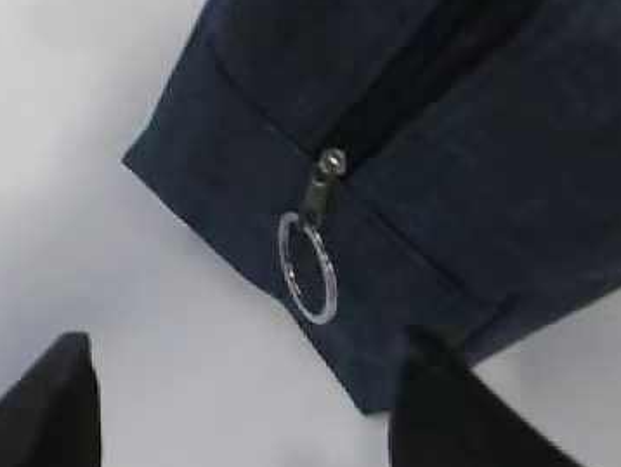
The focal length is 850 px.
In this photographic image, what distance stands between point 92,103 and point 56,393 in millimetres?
271

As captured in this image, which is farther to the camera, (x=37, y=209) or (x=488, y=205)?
(x=37, y=209)

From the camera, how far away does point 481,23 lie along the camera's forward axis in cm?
15.9

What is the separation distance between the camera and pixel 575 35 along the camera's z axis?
14.7 centimetres

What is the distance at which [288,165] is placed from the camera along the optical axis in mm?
213

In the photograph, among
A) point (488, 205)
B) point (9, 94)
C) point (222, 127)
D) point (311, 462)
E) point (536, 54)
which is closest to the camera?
point (536, 54)

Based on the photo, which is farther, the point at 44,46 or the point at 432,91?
the point at 44,46

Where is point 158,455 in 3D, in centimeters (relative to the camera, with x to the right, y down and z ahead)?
(-4.8, 7.1, 27.0)

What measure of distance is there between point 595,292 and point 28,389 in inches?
6.15

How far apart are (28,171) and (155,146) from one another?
0.096 m

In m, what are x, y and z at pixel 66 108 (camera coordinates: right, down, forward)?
(-0.101, -0.052, 0.346)

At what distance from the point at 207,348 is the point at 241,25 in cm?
13.1

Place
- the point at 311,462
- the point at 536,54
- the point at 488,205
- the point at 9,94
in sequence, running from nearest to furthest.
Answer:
the point at 536,54, the point at 488,205, the point at 311,462, the point at 9,94

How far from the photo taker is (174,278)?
30.6 centimetres

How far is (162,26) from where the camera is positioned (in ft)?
1.236

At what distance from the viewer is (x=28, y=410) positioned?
0.301ft

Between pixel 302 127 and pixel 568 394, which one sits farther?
pixel 568 394

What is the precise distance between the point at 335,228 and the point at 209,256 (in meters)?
0.105

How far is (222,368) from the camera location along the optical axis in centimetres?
28.8

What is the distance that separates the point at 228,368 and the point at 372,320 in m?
0.069

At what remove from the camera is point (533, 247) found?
7.30 inches

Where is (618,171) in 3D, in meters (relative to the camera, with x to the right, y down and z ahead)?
(0.056, -0.011, 0.160)

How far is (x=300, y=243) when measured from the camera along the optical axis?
0.229 m
